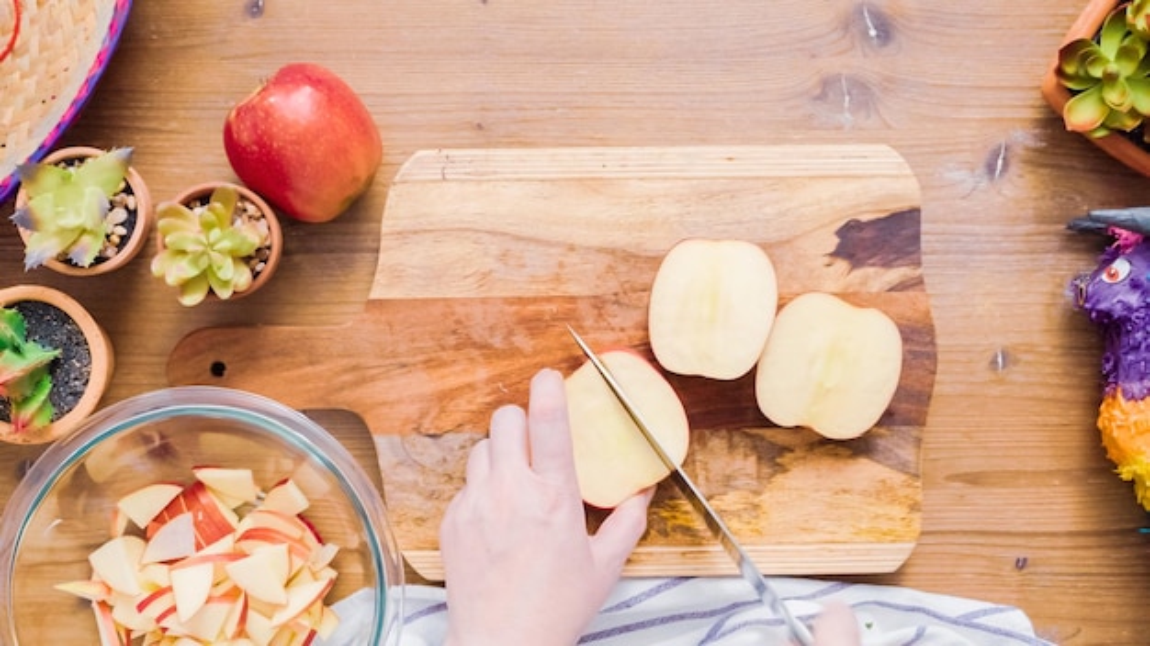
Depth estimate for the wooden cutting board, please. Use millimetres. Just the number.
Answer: 938
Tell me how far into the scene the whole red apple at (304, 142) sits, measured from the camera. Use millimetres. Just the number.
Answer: 891
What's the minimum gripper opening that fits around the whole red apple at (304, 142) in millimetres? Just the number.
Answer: 81
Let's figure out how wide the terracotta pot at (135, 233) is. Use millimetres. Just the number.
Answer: 73
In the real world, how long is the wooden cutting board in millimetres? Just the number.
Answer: 430
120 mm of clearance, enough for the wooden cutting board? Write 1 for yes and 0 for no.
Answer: 0
